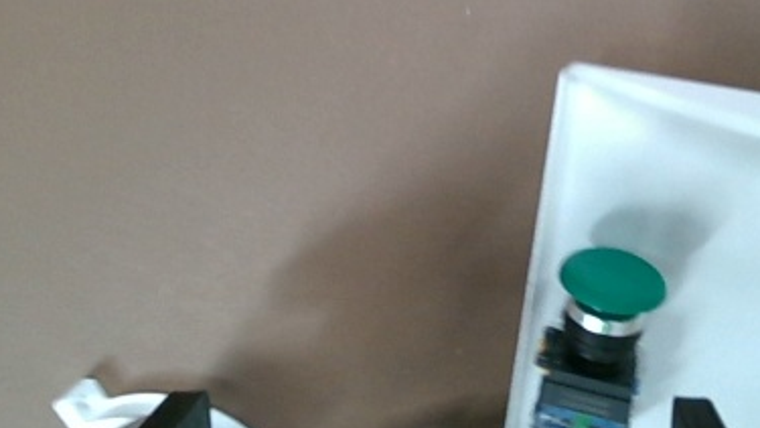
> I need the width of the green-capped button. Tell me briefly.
Close to 1.5 inches.
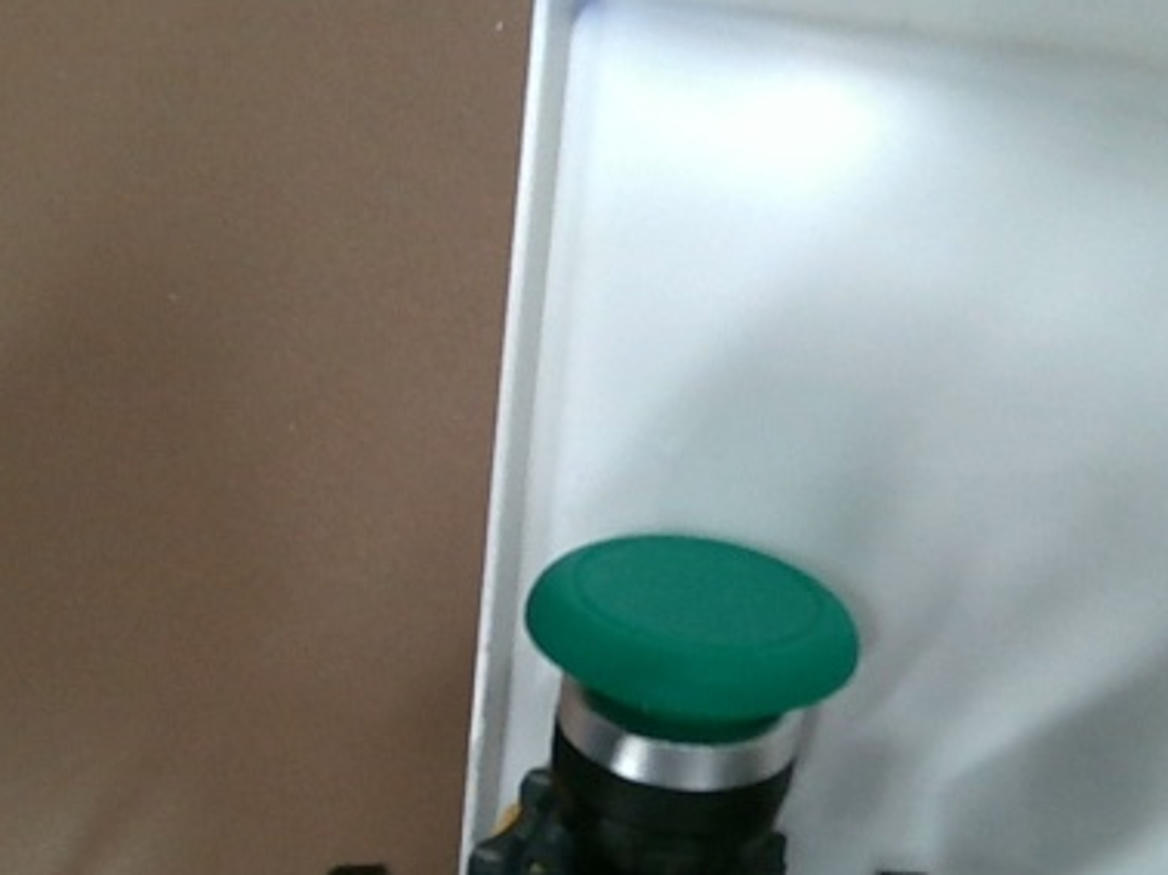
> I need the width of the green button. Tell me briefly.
Close to 1.7 inches.
